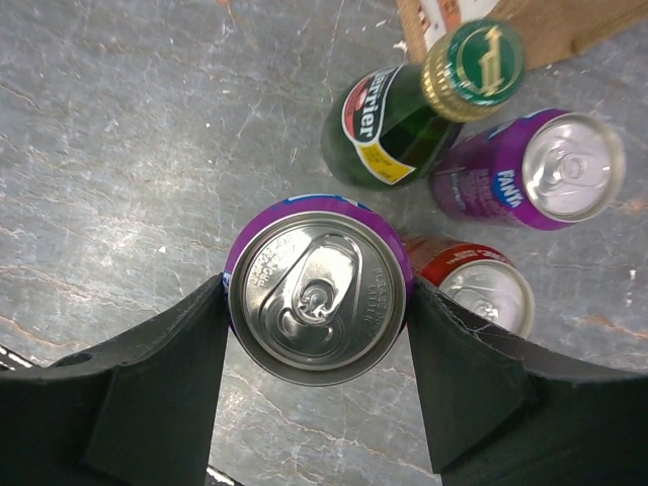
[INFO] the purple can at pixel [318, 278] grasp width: 58 mm
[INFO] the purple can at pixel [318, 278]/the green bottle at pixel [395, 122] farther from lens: The green bottle
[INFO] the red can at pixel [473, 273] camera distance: 195 mm
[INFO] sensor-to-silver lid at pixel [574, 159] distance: 195 mm
